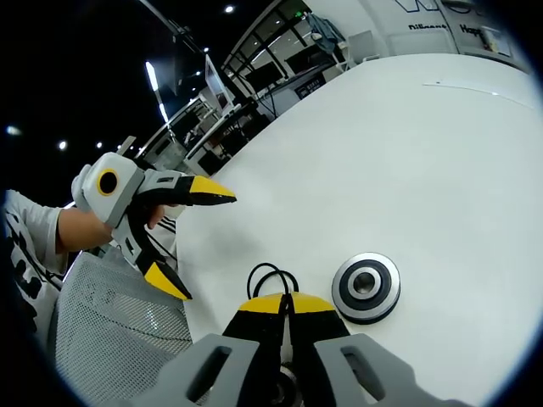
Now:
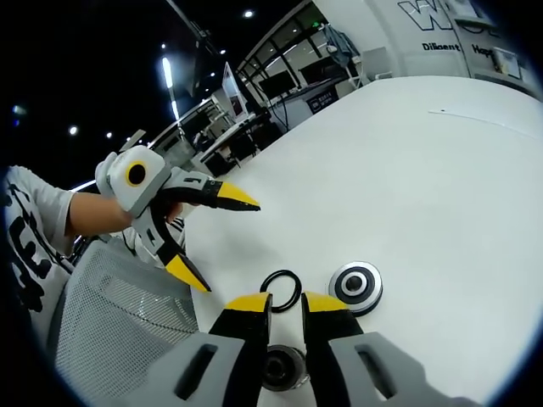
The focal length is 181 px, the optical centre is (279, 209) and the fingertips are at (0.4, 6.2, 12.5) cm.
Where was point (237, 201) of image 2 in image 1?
[210, 194]
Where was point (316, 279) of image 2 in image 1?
[316, 277]
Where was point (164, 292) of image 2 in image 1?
[157, 303]
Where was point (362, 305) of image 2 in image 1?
[377, 310]
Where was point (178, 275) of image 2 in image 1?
[157, 285]
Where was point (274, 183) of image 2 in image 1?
[261, 171]
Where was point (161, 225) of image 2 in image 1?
[139, 232]
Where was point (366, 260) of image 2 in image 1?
[377, 251]
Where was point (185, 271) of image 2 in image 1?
[163, 279]
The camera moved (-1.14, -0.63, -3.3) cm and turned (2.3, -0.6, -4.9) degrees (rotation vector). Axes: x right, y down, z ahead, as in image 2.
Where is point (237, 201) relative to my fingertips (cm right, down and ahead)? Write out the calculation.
In image 1: (210, 194)
Lens distortion: small
With the camera's turn undone = (210, 194) rotated by (-2.3, 0.6, 4.9) degrees = (214, 196)
Shift in x = 214 - 237 = -23 px
Pixels from centre = 214 - 279 = -65 px
Depth = (focal length * move right - pixels from centre * move ahead) / shift = (181 * (-1.14) - (-65) * (-3.3)) / (-23) = (-206.34 - 214.5) / (-23) = -420.84 / (-23) = 18.3 cm
Right of the camera ≈ -4.4 cm
Down from the camera ≈ -0.9 cm
Offset = (right, down, depth) - fingertips = (-4.4, -0.9, 18.3) - (0.4, 6.2, 12.5) = (-4.8, -7.1, 5.8) cm
Between the fingers? no
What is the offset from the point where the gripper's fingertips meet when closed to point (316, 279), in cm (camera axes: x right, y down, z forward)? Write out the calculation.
In image 1: (316, 277)
Lens distortion: too large to triangulate
Estimated depth ≈ 15.9 cm
Right of the camera ≈ 3.5 cm
Down from the camera ≈ 6.6 cm
Offset = (right, down, depth) - fingertips = (3.5, 6.6, 15.9) - (0.4, 6.2, 12.5) = (3.1, 0.4, 3.4) cm
Between the fingers? no
